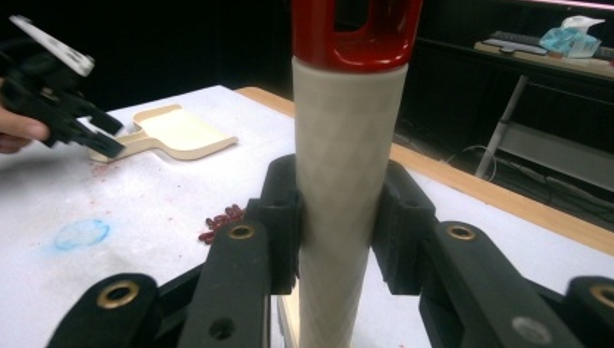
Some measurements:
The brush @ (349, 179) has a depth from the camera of 3.1 inches.
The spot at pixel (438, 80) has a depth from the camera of 72.4 inches.
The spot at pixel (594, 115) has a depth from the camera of 51.9 inches.
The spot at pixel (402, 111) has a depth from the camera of 84.0 inches.
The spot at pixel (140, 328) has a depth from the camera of 2.0 inches.
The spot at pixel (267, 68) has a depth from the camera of 69.3 inches.
